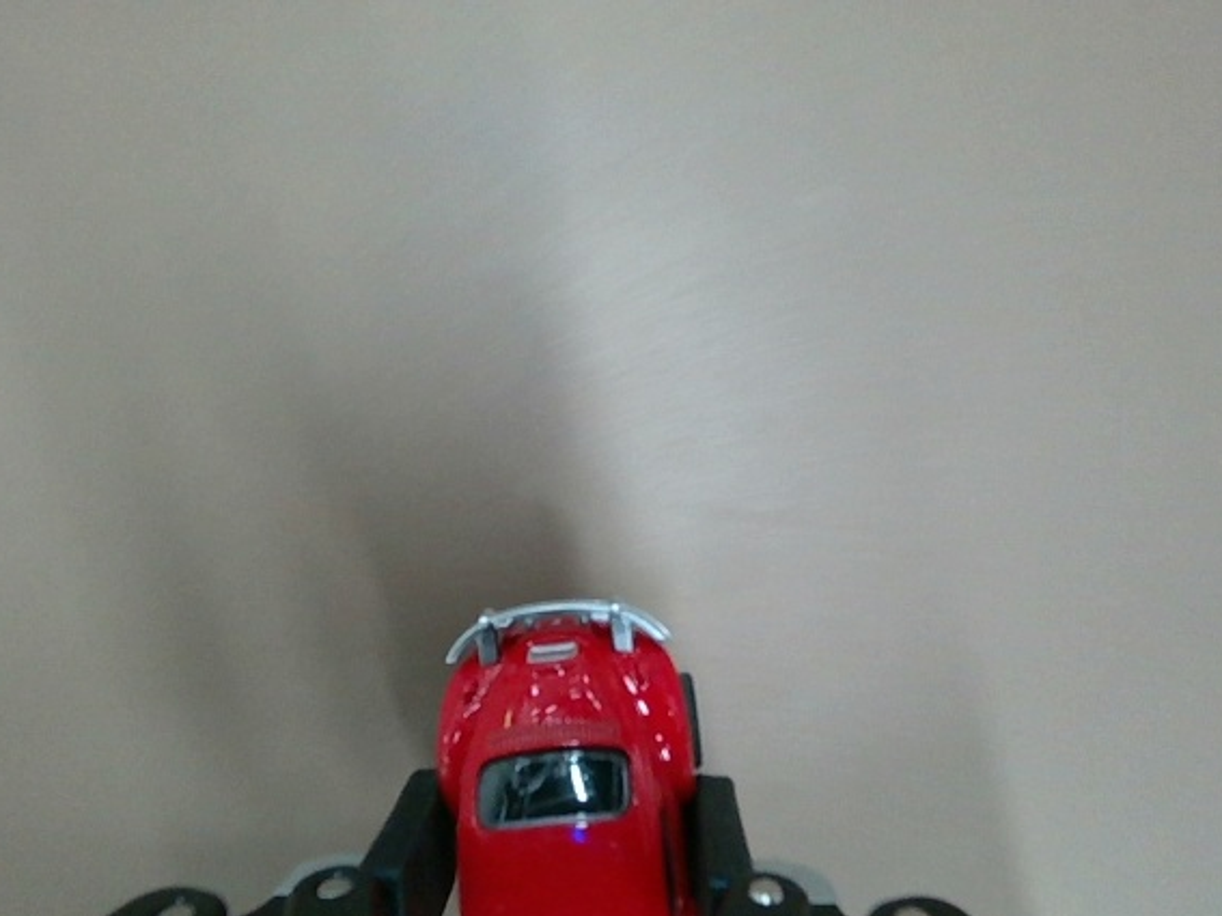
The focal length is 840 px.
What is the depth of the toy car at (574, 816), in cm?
13.3
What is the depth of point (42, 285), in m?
0.183
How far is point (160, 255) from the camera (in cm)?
18.5
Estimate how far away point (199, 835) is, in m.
0.201
